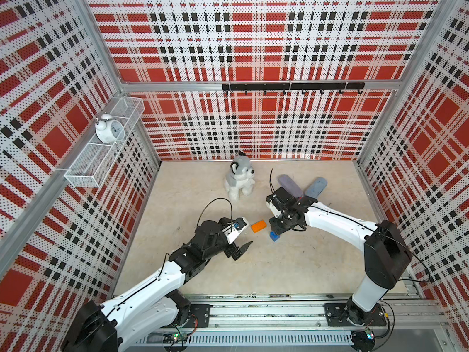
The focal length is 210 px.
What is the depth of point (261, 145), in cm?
122.6
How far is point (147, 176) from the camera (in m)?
1.181
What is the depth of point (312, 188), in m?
1.073
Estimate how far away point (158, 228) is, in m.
0.973
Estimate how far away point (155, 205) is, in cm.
106.2
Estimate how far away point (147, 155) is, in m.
1.175
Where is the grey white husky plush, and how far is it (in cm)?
(239, 181), 100.3 cm
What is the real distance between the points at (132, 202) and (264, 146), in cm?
74.6
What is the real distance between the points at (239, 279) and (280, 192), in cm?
39.0
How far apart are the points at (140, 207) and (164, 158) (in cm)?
32.1
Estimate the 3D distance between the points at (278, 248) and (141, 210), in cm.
70.4
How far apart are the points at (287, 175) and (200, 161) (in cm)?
52.1
